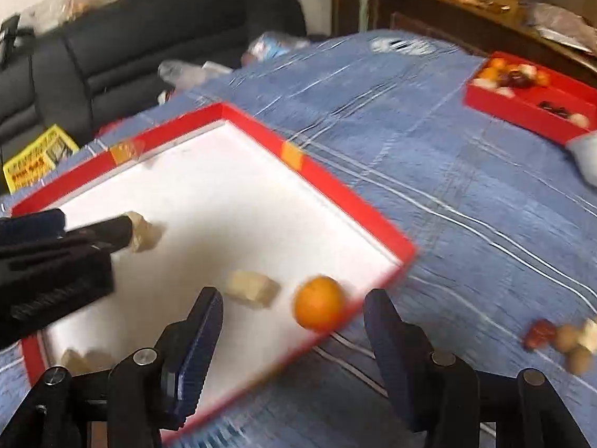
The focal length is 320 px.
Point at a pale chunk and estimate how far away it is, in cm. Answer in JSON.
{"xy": [252, 288], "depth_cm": 18.7}
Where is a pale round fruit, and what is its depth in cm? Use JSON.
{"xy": [144, 230], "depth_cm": 23.3}
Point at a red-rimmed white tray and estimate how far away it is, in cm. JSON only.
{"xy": [338, 190], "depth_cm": 24.6}
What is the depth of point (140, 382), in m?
0.065
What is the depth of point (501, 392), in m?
0.063
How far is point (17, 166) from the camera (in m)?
0.691
